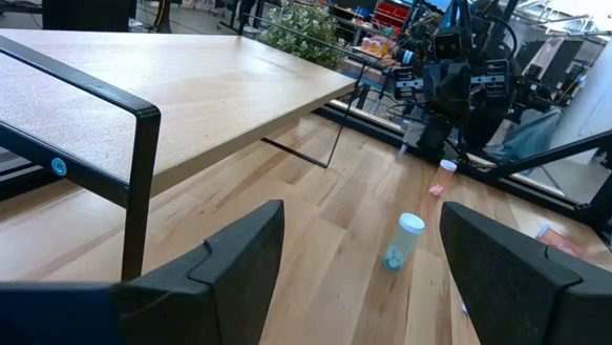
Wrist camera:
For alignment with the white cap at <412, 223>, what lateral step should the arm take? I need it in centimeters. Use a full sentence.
Laterally, the white cap at <412, 223> lies away from the gripper tips by 6.5 centimeters to the right.
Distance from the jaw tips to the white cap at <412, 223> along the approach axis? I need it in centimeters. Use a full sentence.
The approach-axis offset between the TCP and the white cap at <412, 223> is 21.0 centimeters.
